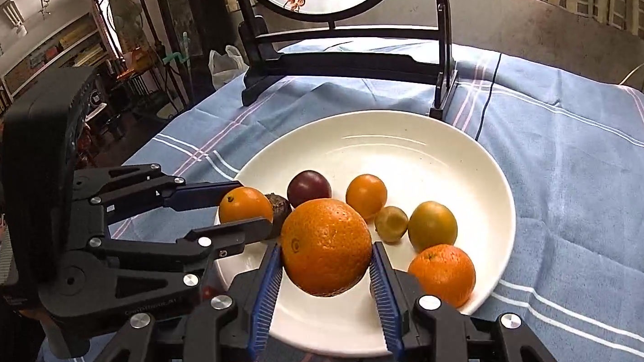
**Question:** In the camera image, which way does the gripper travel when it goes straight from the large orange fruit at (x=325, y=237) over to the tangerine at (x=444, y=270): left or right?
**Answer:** right

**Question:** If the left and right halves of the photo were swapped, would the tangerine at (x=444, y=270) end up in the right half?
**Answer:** no

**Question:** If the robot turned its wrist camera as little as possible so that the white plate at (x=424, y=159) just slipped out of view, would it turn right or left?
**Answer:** left

